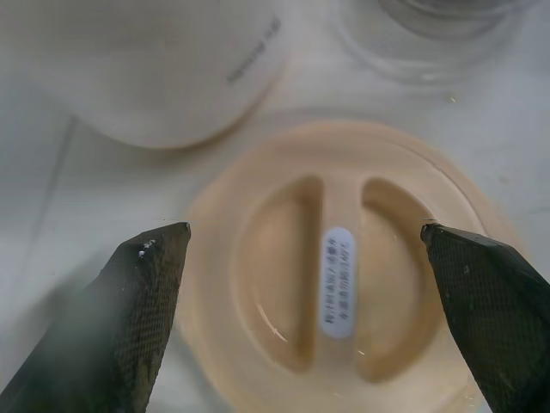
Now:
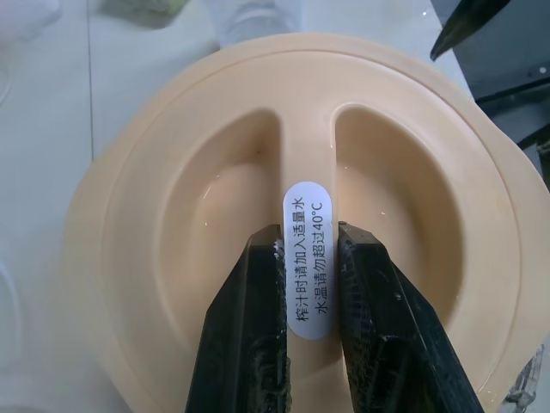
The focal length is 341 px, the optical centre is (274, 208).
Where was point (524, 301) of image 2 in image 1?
out of view
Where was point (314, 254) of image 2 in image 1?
moved
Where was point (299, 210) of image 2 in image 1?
moved
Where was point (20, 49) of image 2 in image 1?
out of view
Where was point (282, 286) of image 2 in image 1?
on the gripper
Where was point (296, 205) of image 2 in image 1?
moved
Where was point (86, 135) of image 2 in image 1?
out of view
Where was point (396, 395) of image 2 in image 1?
on the gripper
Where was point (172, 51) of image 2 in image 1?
out of view
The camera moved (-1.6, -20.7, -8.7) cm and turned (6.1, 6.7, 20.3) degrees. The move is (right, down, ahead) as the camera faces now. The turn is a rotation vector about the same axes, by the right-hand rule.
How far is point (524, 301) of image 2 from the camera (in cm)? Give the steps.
In image 1: out of view, so can't triangulate
Estimated depth: about 9.5 cm
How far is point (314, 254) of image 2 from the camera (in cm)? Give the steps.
In image 1: it moved, so can't triangulate
Estimated depth: about 9.0 cm
